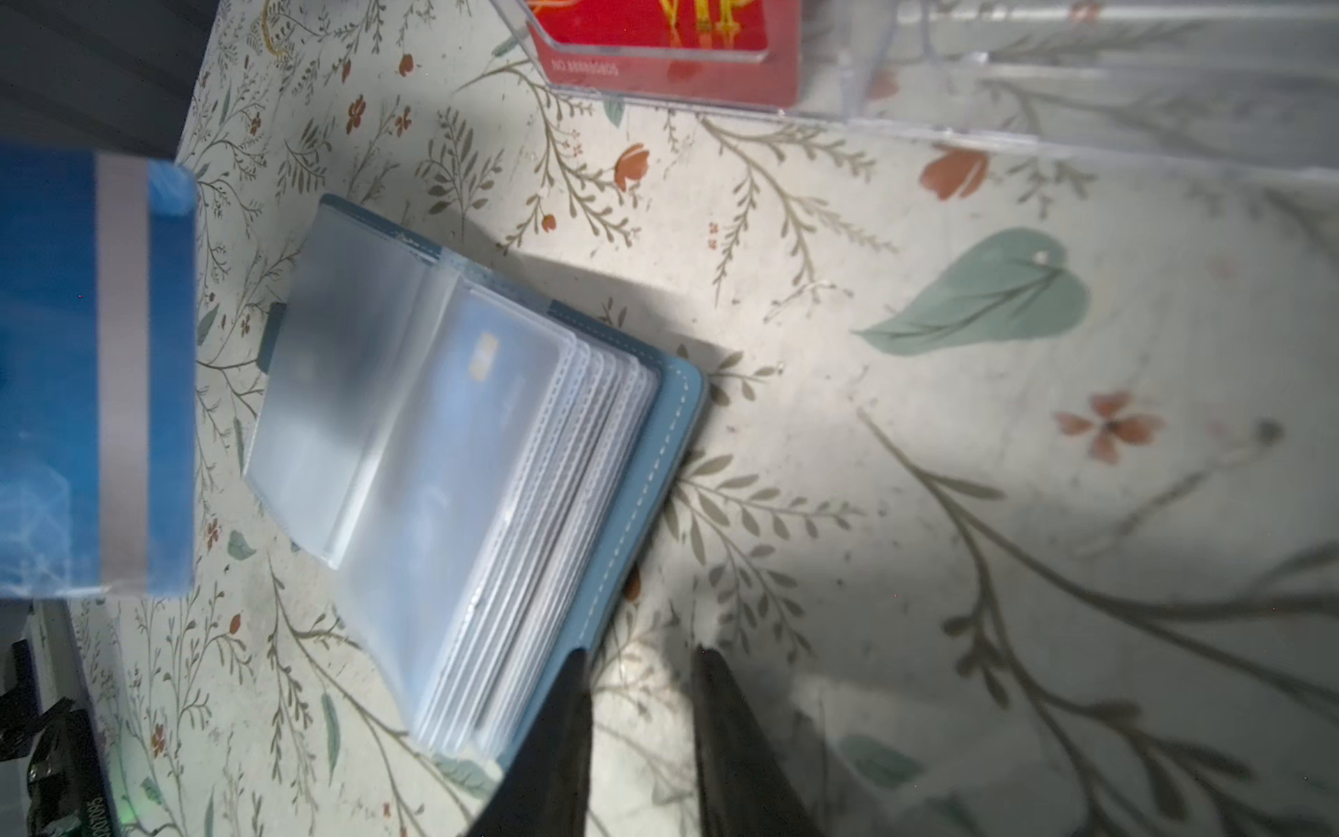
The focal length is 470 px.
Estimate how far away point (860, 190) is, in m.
0.097
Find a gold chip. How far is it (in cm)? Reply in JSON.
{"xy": [485, 354], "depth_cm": 11.5}
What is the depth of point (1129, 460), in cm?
7.2
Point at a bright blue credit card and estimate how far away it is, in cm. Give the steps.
Pixel: (95, 370)
Endpoints: (98, 153), (98, 596)
Apparent size = 596 - 153 = 443 px
Real size ≈ 8.4 cm
Distance = focal length * real size / apparent size = 470 * 8.4 / 443 = 8.9 cm
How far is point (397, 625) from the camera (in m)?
0.120
